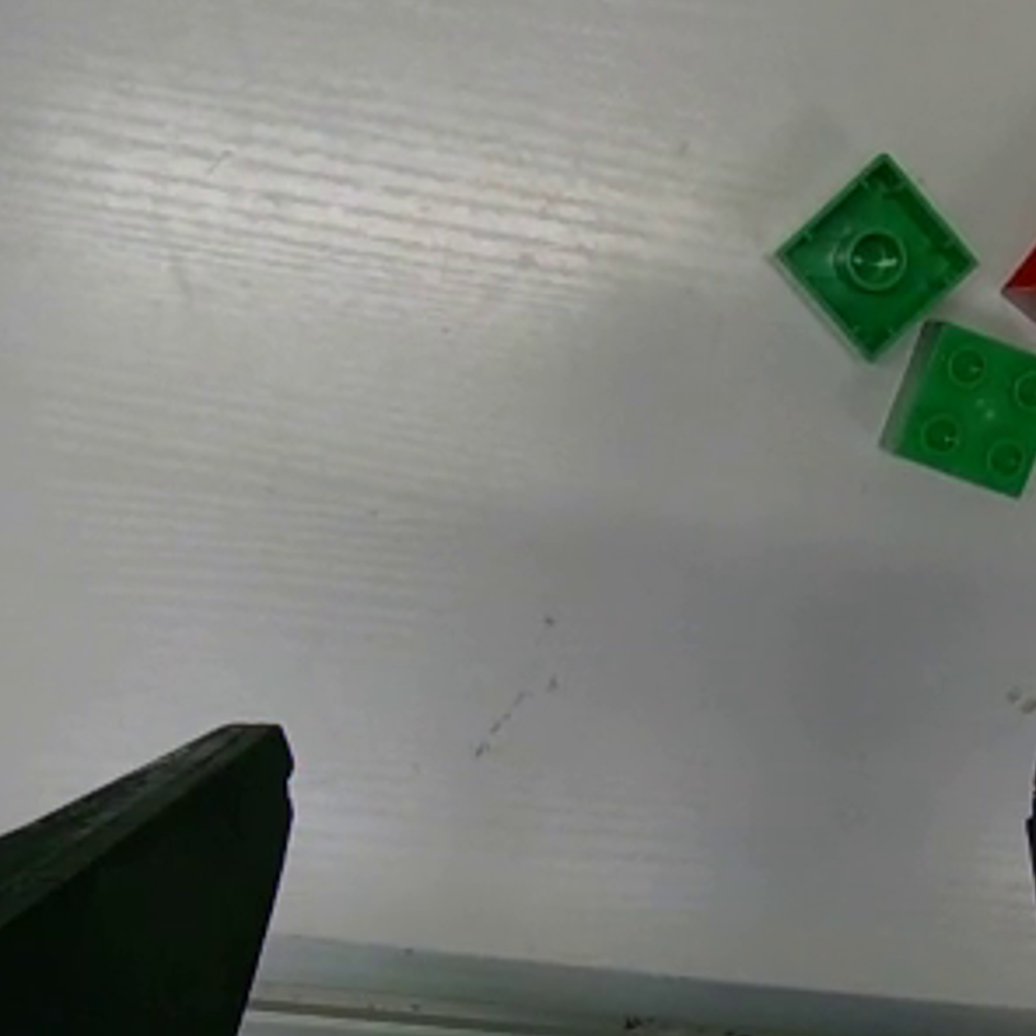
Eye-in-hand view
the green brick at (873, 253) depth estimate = 30.7 cm
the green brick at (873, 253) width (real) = 3.3 cm
